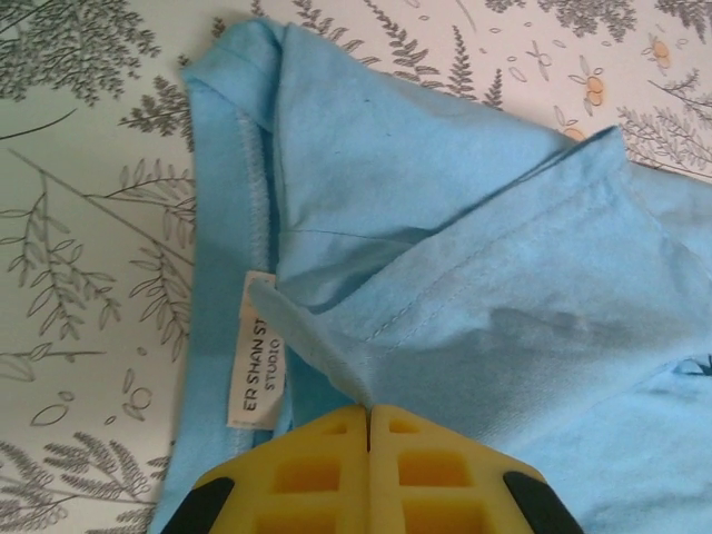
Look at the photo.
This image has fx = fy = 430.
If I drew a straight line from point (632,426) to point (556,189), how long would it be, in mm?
I'd say 105 millimetres.
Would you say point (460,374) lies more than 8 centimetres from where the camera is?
Yes
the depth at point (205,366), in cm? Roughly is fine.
Maybe 14 centimetres.
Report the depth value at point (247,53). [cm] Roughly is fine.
I'd say 15 centimetres.
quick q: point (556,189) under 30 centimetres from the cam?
Yes
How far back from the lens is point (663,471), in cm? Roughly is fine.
Approximately 18 centimetres.
